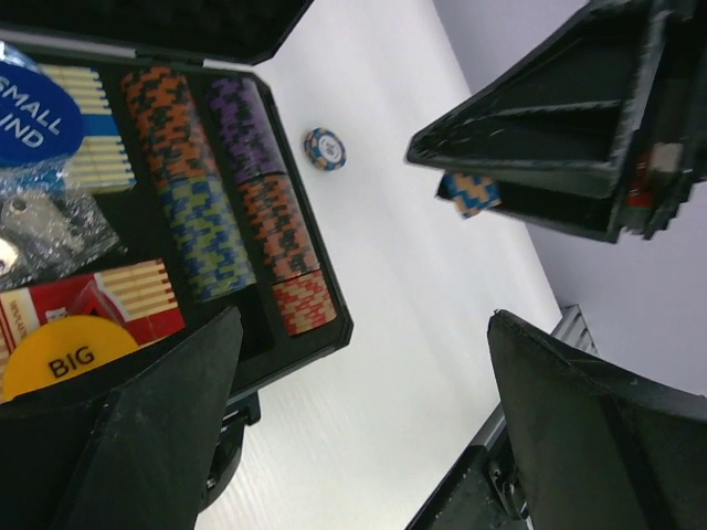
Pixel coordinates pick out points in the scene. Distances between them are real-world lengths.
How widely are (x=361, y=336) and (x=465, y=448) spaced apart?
0.18 m

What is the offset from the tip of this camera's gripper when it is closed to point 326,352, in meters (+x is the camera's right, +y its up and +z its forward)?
(-0.023, -0.039, 0.141)

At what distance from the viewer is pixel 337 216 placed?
40.4cm

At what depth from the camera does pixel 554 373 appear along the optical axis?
96mm

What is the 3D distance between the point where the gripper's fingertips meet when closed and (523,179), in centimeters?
7.8

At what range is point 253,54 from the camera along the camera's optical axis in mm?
300

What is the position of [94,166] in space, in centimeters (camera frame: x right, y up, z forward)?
(-13.1, 4.9, 21.0)

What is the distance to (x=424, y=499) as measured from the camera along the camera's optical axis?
0.39m

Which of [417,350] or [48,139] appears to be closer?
[48,139]

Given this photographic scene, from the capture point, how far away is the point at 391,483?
14.37 inches

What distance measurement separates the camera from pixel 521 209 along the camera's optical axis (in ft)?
0.66

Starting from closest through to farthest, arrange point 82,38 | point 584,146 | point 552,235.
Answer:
1. point 584,146
2. point 82,38
3. point 552,235

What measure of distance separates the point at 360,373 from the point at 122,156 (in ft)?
0.81

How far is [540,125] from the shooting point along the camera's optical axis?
15.5cm

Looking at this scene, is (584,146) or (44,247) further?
(44,247)

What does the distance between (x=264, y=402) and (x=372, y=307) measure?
14.0 centimetres

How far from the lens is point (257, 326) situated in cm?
26.3

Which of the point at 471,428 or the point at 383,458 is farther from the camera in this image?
the point at 471,428

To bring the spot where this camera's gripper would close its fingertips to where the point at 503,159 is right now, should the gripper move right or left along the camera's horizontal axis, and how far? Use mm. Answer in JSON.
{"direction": "right", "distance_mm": 52}

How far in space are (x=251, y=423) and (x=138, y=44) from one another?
0.751 ft

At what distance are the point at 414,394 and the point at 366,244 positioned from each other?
15.2 cm

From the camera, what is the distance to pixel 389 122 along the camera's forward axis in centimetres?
50.5

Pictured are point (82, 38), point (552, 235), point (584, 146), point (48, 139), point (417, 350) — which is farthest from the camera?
point (552, 235)

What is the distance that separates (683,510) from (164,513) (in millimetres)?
98

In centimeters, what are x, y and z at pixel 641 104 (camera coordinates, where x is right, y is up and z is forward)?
(8.6, 4.9, 13.1)

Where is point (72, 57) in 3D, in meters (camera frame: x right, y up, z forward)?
(-0.150, 0.109, 0.223)

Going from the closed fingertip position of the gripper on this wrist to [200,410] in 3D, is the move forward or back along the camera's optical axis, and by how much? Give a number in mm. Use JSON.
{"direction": "back", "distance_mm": 36}
